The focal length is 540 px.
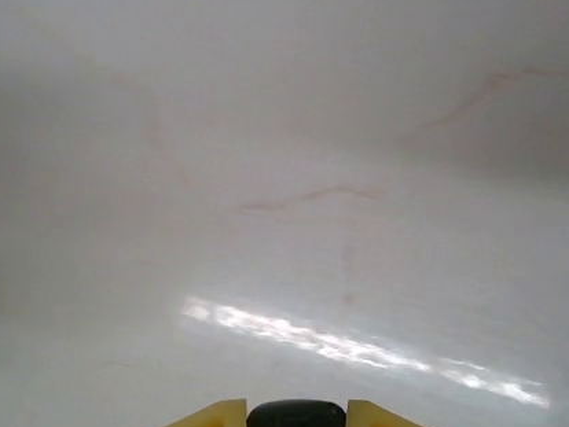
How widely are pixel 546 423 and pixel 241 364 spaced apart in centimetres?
9.9

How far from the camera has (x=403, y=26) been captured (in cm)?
14.8

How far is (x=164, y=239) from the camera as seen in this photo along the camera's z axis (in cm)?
19.0

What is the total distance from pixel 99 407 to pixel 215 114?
0.132 metres

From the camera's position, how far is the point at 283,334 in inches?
7.09

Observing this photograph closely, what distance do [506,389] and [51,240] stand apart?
171mm

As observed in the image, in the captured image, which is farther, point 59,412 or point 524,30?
point 59,412

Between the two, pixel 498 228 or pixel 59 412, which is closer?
pixel 498 228

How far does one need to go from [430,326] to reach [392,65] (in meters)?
0.077

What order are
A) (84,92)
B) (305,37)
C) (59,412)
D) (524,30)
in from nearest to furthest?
(524,30), (305,37), (84,92), (59,412)

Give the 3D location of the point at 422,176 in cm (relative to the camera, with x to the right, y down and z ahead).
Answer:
(3.9, -1.0, 15.4)

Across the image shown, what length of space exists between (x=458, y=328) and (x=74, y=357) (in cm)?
15.2

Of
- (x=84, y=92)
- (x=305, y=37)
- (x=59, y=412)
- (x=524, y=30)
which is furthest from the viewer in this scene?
(x=59, y=412)

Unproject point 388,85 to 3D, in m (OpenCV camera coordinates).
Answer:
(0.029, -0.036, 0.153)

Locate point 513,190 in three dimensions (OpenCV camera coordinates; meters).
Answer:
(0.062, -0.006, 0.145)

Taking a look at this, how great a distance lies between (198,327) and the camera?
7.57 inches

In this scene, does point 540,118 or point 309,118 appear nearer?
point 540,118

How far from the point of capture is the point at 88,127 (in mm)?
193

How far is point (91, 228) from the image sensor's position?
0.201m

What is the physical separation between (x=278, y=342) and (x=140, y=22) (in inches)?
4.52

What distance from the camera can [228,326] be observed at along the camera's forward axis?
0.187m

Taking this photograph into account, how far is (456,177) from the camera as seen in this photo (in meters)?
0.150

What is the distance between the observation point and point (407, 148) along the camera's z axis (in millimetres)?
154
